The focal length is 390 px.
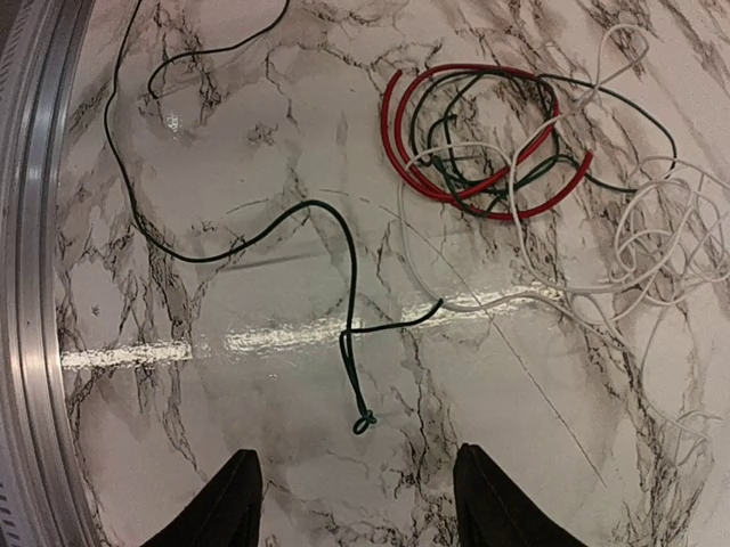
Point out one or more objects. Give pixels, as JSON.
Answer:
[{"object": "red coil", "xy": [479, 148]}, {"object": "dark green strand", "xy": [354, 263]}, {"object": "white strands", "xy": [650, 228]}]

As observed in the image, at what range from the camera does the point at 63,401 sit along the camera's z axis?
0.18m

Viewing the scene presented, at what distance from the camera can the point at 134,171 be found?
0.20 metres

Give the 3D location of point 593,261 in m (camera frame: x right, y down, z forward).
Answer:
(0.119, -0.005, 0.172)

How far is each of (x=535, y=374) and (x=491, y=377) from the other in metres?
0.02

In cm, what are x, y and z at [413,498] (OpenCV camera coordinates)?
(2.7, 10.7, 16.2)

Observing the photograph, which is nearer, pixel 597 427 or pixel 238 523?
pixel 238 523

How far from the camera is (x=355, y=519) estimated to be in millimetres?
162

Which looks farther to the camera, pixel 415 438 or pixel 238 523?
pixel 415 438

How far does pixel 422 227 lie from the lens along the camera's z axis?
0.18m

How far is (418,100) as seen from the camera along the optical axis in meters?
0.19

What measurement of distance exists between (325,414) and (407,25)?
0.21 meters

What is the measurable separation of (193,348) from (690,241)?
0.28 meters

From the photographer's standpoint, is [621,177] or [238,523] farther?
[621,177]

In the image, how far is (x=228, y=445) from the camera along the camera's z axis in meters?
0.17

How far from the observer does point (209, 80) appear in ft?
0.66

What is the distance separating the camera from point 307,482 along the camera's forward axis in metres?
0.17

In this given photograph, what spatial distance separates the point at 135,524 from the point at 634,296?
0.30m
